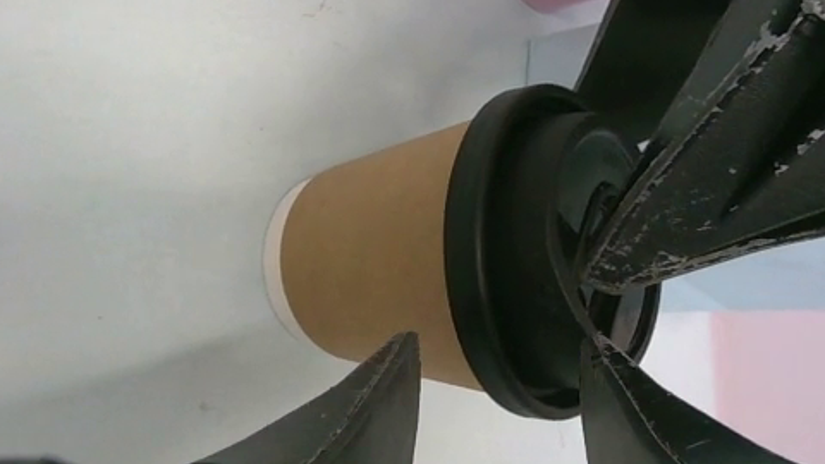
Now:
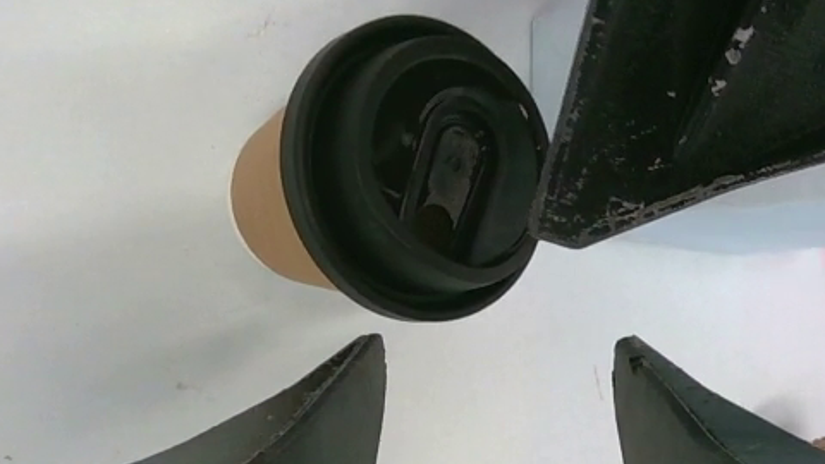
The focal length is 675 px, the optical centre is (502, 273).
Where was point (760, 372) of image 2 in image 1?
hidden
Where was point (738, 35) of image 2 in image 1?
moved
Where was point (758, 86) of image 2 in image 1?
moved
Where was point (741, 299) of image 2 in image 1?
[659, 355]
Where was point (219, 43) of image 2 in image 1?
[277, 16]
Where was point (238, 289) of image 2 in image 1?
[273, 297]
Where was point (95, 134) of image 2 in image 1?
[146, 90]
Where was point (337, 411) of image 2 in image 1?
on the gripper
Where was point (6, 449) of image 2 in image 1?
out of view
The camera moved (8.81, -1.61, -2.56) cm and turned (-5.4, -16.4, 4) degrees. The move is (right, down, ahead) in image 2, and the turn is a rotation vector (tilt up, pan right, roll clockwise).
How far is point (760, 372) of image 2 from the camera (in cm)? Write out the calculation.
Match in image 1: hidden, so can't triangulate
Estimated depth ≈ 49.7 cm
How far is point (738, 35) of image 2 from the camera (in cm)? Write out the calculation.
Match in image 1: it moved, so can't triangulate
Estimated depth ≈ 10.8 cm
